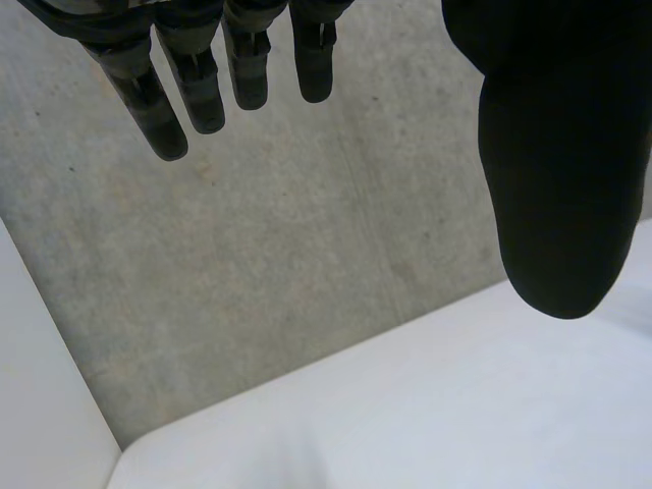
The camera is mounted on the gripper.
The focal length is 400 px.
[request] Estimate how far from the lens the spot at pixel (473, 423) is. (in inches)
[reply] about 18.7 inches
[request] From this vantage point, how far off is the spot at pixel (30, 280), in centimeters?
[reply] about 64.1 centimeters
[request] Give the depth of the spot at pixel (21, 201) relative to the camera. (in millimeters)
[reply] about 626 millimeters
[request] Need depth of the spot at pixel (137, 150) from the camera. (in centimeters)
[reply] about 64.9 centimeters
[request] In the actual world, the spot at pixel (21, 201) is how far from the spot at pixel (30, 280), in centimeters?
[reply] about 12.8 centimeters
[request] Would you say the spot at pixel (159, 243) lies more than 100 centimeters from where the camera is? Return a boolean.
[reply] false
